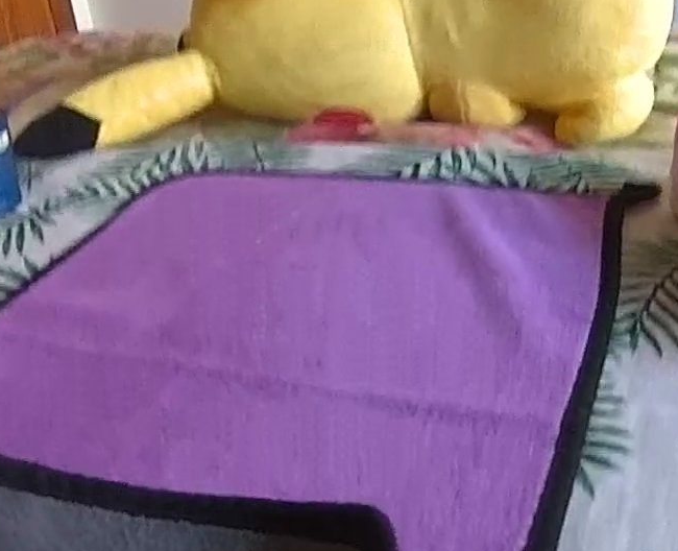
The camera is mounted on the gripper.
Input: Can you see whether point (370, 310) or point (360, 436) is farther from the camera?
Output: point (370, 310)
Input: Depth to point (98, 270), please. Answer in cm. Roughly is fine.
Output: 38 centimetres
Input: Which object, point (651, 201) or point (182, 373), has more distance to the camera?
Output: point (651, 201)
